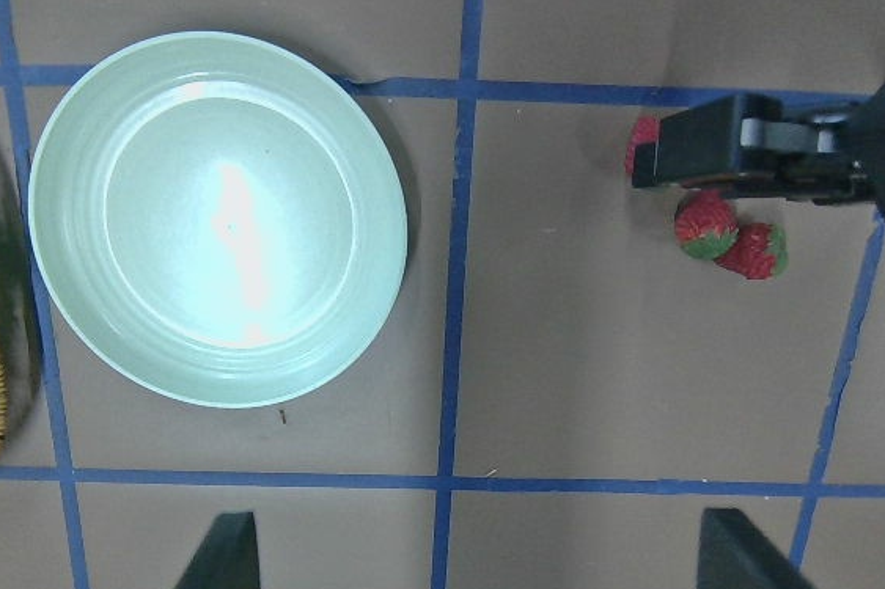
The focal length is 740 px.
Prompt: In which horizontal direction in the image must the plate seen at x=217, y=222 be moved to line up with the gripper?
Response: Right.

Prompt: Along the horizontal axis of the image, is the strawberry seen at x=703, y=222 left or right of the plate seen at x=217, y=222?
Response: Right.

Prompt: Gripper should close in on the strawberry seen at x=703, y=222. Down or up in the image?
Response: Up.

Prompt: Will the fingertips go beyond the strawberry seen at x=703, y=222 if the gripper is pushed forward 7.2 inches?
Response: No.

